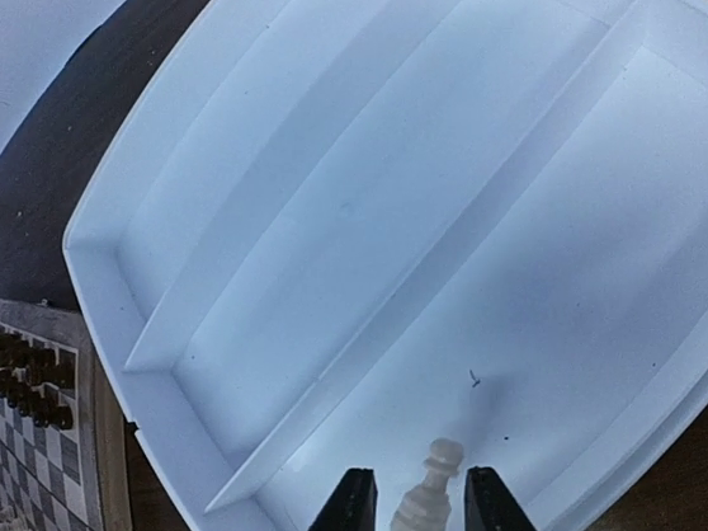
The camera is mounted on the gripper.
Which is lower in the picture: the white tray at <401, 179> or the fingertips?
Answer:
the fingertips
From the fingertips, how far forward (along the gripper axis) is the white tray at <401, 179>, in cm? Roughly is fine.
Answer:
10 cm
